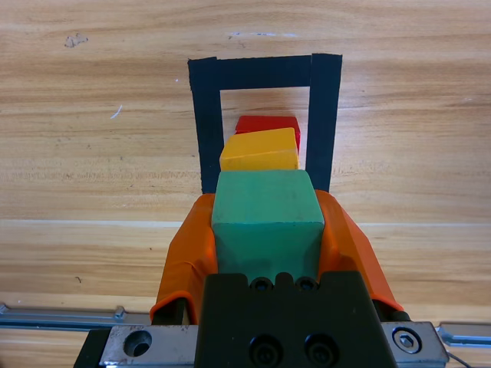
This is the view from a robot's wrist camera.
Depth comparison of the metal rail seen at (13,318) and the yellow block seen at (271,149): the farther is the metal rail.
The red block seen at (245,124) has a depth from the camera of 207 mm.
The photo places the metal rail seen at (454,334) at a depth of 286 mm.
